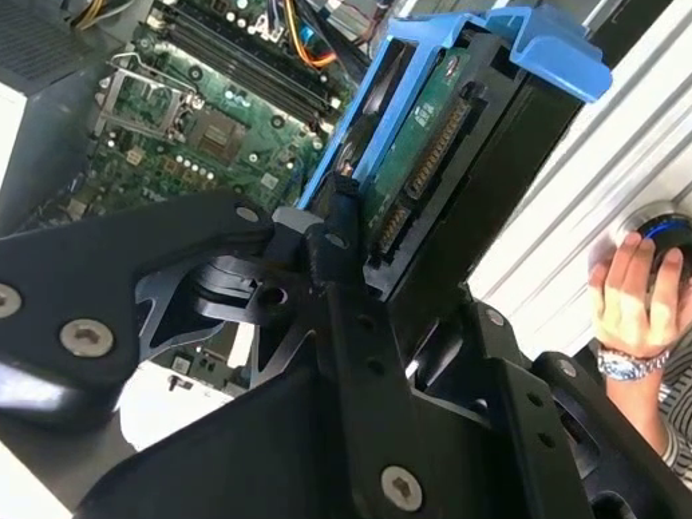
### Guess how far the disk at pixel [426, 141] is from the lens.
~120 millimetres.

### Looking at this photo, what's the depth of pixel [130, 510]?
~55 millimetres.

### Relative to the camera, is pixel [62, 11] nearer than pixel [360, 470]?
No.

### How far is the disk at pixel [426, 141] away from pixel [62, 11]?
~408 millimetres.

